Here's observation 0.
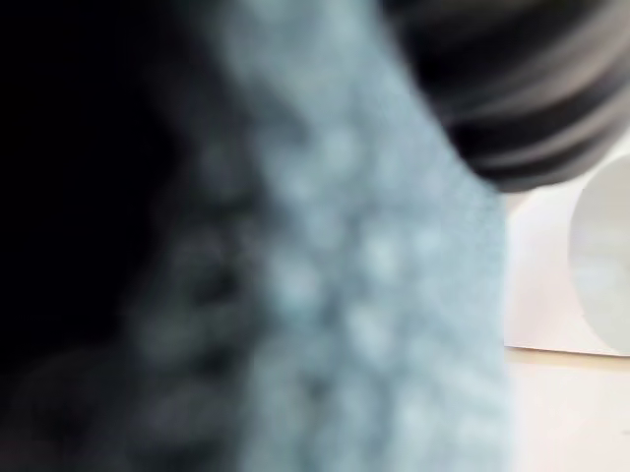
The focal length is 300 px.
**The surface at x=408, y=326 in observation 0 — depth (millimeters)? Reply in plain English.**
Approximately 60 millimeters.

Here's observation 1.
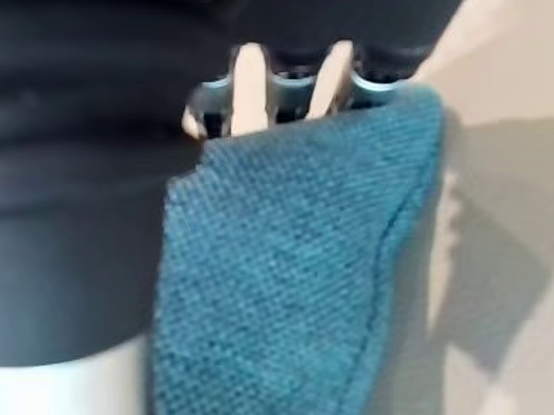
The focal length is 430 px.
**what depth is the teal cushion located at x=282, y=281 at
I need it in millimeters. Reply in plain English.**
Its depth is about 99 millimeters.

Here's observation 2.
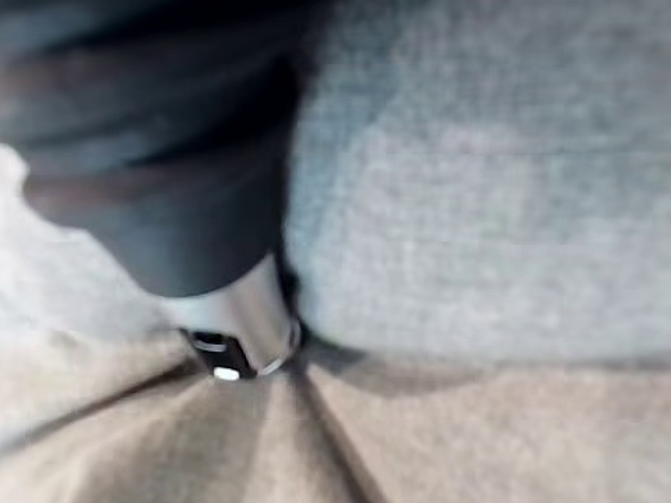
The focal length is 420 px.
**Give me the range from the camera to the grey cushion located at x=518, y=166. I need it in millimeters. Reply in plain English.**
Looks like 60 millimeters.

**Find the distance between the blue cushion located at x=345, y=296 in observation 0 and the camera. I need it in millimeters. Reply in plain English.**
Looks like 62 millimeters.

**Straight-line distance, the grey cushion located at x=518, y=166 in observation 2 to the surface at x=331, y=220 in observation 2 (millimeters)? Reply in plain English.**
I'd say 28 millimeters.

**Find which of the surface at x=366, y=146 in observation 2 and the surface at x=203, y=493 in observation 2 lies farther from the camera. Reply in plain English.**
The surface at x=203, y=493 in observation 2 is farther.

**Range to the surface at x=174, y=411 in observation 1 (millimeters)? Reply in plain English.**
Close to 78 millimeters.

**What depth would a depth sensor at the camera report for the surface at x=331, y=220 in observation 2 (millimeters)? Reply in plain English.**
The surface at x=331, y=220 in observation 2 sits about 69 millimeters away.

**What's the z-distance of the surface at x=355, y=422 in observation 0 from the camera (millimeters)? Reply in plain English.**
Somewhere near 71 millimeters.

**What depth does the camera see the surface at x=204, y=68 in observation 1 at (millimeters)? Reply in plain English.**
Looks like 63 millimeters.

